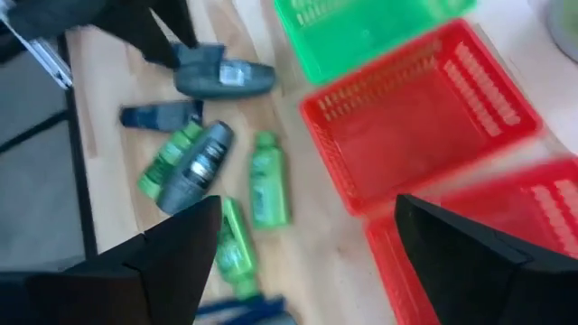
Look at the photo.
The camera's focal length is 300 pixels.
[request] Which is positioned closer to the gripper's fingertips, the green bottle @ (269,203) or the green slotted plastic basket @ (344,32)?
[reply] The green bottle.
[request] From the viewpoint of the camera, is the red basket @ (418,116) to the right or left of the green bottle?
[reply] Right.
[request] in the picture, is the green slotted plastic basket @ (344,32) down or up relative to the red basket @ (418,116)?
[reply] Up.
